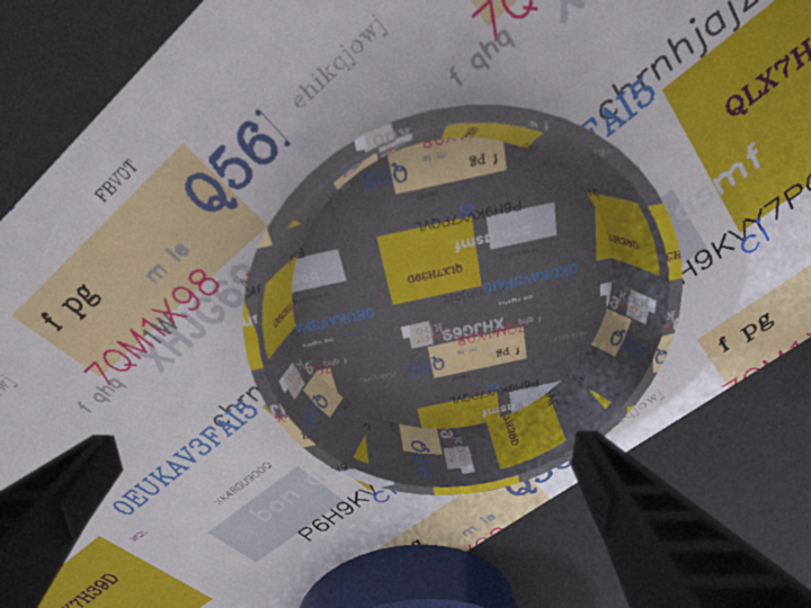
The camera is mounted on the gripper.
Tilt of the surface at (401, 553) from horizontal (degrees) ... 90
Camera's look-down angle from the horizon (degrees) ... 62
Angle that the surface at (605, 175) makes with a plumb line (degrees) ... 18
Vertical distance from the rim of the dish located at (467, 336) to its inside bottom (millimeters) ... 21
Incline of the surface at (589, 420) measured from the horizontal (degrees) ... 74
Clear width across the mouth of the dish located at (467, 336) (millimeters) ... 116
